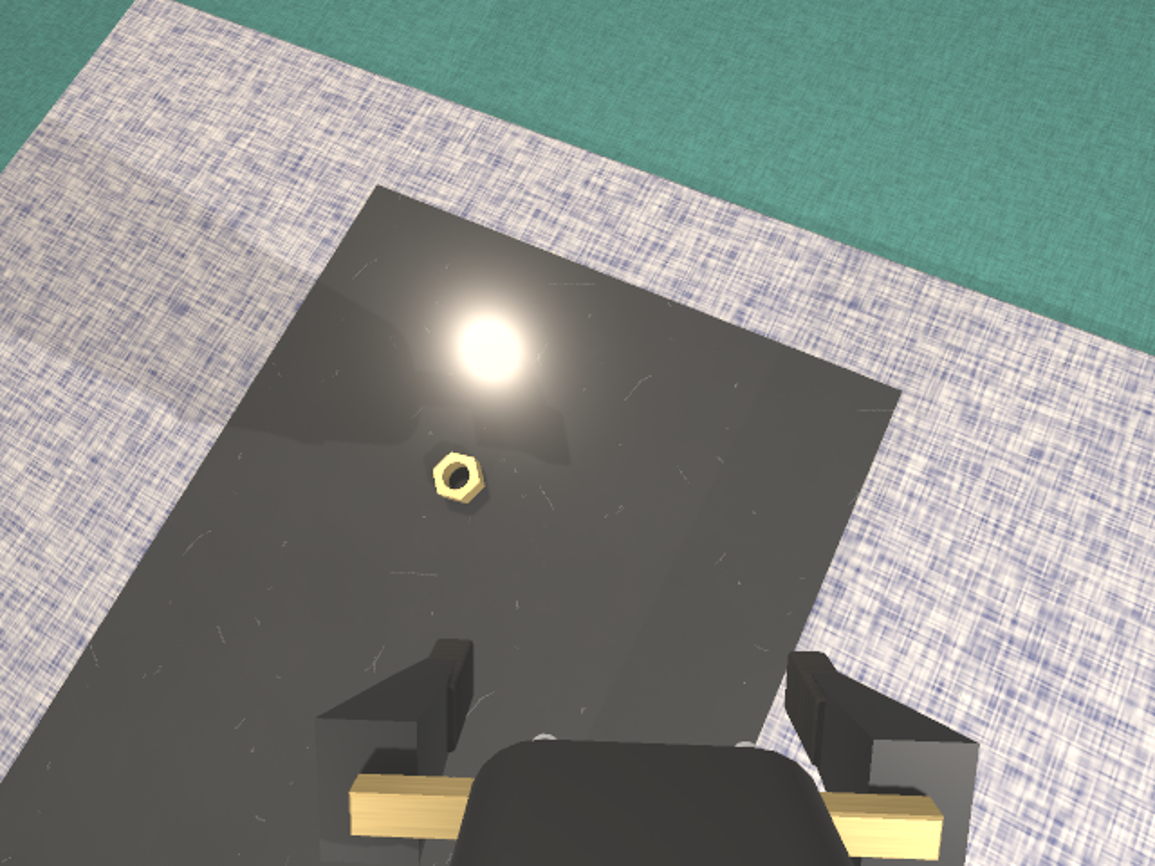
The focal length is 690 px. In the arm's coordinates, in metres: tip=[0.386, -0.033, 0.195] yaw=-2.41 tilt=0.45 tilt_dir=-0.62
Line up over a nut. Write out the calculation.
Nut: at (446, 471)
Where the gripper would land: (643, 656)
Offset right in the image ≈ -0.088 m
Offset up in the image ≈ 0.076 m
Image right, in the arm's axes = (cos(yaw), sin(yaw)) = (cos(-2.41), sin(-2.41)) = (-0.744, -0.668)
Image up, in the arm's axes = (-sin(yaw), cos(yaw)) = (0.668, -0.744)
Move = offset right × image right + offset up × image up = -0.088 × (-0.744, -0.668) + 0.076 × (0.668, -0.744) = (0.116, 0.002) m
Target = tip + move = (0.386, -0.033) + (0.116, 0.002) = (0.502, -0.031) m
Length of the move = √(0.116² + 0.002²) = 0.116 m
Already lined up (within 0.02 m)? 0.116 ≥ 0.02, so no
